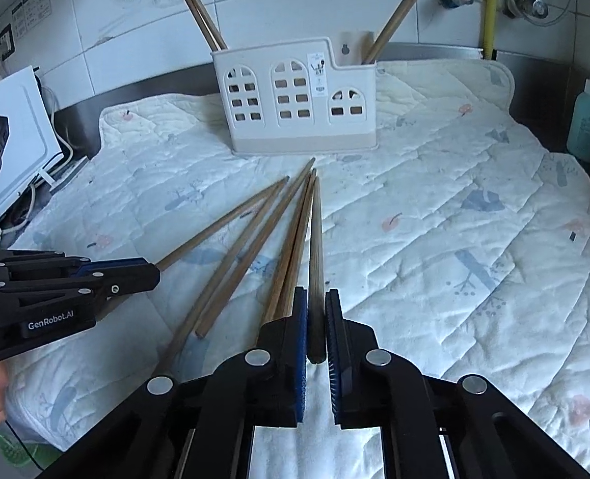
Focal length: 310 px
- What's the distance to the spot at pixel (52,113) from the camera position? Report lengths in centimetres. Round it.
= 53
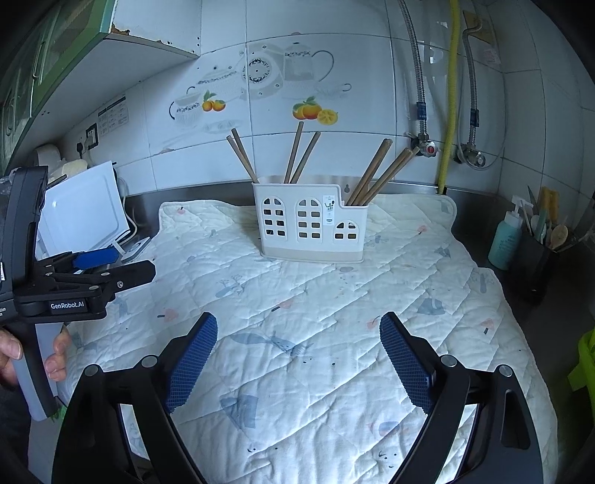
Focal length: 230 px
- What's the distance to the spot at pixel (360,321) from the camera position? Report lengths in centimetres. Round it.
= 28
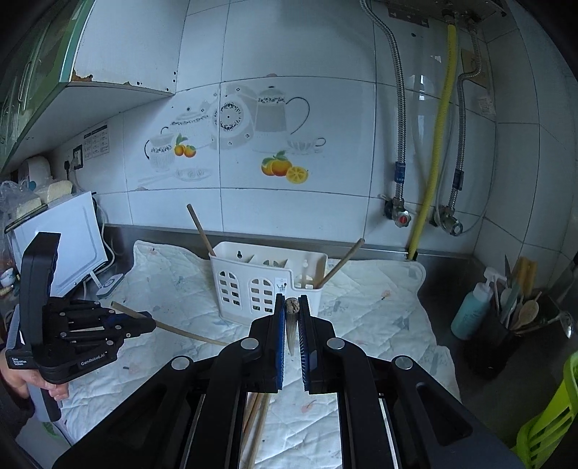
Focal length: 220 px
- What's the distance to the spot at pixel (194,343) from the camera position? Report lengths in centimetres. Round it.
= 34
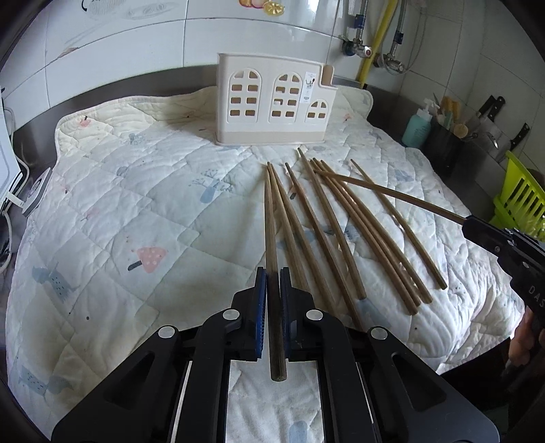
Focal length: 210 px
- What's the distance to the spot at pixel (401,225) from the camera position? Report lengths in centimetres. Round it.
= 23
